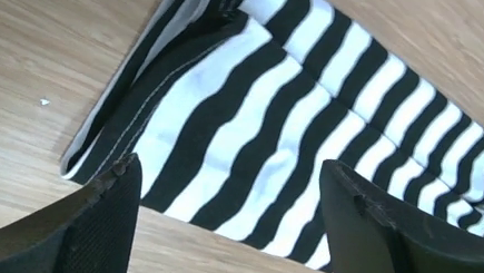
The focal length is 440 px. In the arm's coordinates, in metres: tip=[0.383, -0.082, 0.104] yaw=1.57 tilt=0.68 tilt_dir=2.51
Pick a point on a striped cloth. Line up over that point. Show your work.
Striped cloth: at (248, 84)
Going straight down, the gripper lands at: (166, 100)
Error right in the image ≈ 0.049 m
Error up in the image ≈ 0.001 m
Image right, in the arm's axes = (cos(yaw), sin(yaw)) = (cos(1.57), sin(1.57)) = (0.001, 1.000)
Image up, in the arm's axes = (-sin(yaw), cos(yaw)) = (-1.000, 0.001)
Move = error right × image right + error up × image up = 0.049 × (0.001, 1.000) + 0.001 × (-1.000, 0.001) = (-0.001, 0.049) m
New position = tip + move = (0.383, -0.082) + (-0.001, 0.049) = (0.382, -0.033) m
Length of the move = √((-0.001)² + 0.049²) = 0.049 m
Lined up to begin with (within 0.02 m)? 0.049 ≥ 0.02, so no
